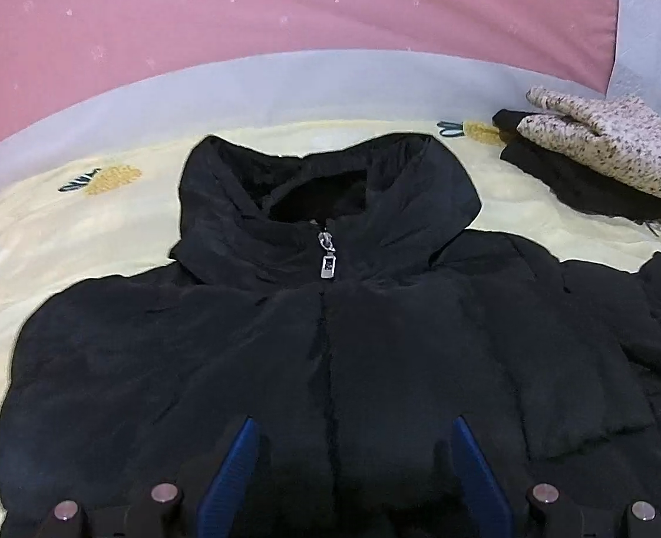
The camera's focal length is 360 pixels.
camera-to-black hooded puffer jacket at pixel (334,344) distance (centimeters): 18.0
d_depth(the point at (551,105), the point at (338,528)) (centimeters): 39.9
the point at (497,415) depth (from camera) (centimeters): 14.9
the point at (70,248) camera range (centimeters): 38.4
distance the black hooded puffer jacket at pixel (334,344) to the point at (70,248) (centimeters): 40.4
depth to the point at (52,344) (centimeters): 17.1
